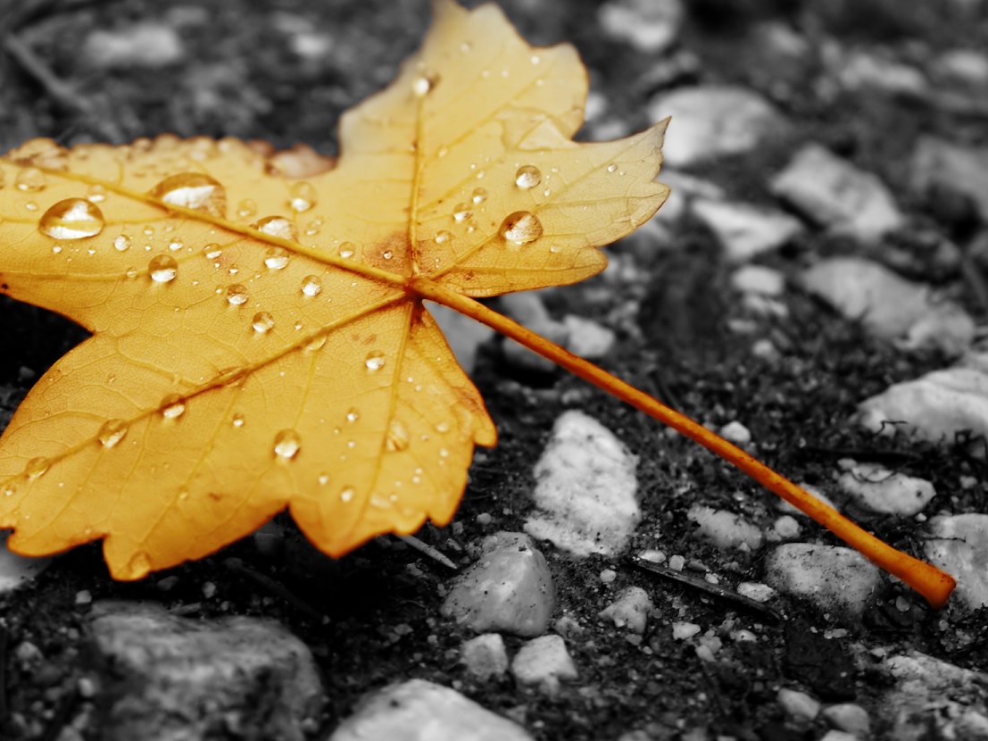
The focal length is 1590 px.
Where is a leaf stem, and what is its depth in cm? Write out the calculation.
Location: (708, 440)
Edge pixels: (415, 280), (950, 589)
Size in pixels = √((950 - 415)² + (589 - 280)²) = 618 px
Actual size ≈ 5.1 cm
Distance from the camera = focal length · actual size / size in pixels = 1590 · 5.1 / 618 = 13.1 cm
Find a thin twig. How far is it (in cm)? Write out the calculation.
Location: (708, 589)
Edge pixels: (629, 560), (784, 618)
Size in pixels = √((784 - 629)² + (618 - 560)²) = 165 px
Actual size ≈ 1.4 cm
Distance from the camera = focal length · actual size / size in pixels = 1590 · 1.4 / 165 = 13.5 cm
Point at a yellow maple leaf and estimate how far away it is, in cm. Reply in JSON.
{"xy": [264, 299], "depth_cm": 13.6}
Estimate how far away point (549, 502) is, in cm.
14.6
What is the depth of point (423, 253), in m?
0.140
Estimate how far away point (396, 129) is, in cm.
15.5
